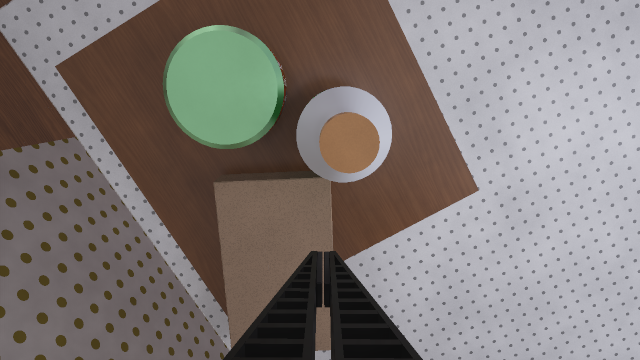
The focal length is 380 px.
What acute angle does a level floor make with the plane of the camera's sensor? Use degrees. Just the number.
13
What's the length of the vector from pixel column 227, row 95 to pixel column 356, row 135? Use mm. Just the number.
118
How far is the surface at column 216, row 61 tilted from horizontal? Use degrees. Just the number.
0
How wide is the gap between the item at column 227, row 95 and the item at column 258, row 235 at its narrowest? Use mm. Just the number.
25
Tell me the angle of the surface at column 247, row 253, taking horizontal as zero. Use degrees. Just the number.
0
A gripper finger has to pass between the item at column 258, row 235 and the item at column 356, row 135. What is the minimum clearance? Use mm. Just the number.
9
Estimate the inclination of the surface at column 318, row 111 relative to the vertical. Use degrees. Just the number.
33
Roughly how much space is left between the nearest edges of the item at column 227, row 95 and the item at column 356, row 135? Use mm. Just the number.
15
